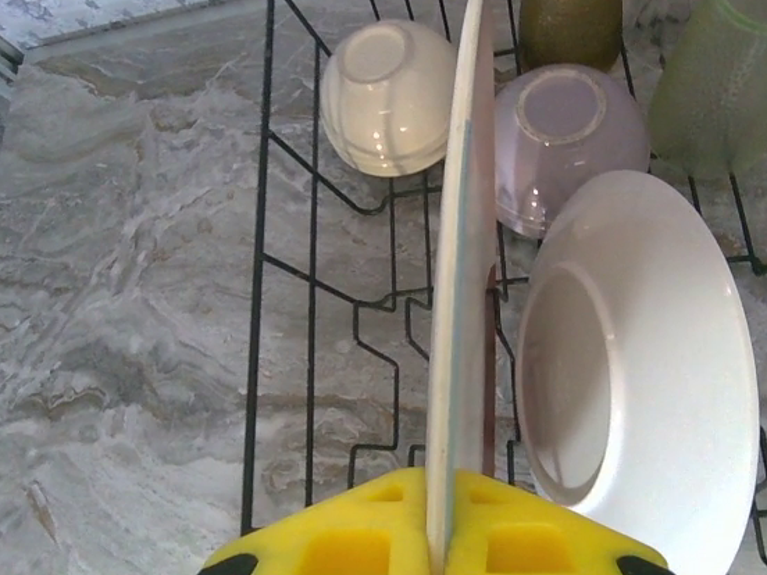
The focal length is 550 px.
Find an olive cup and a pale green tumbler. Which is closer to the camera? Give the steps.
Olive cup: at (570, 11), depth ≈ 33.5 cm
Pale green tumbler: at (735, 60), depth ≈ 26.9 cm
Depths: 26.9 < 33.5
Answer: pale green tumbler
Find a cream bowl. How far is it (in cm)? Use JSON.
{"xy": [388, 95], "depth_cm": 35.1}
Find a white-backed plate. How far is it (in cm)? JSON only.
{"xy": [645, 365], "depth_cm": 19.2}
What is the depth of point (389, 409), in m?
0.375
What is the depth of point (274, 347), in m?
0.407
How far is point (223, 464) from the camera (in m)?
0.389
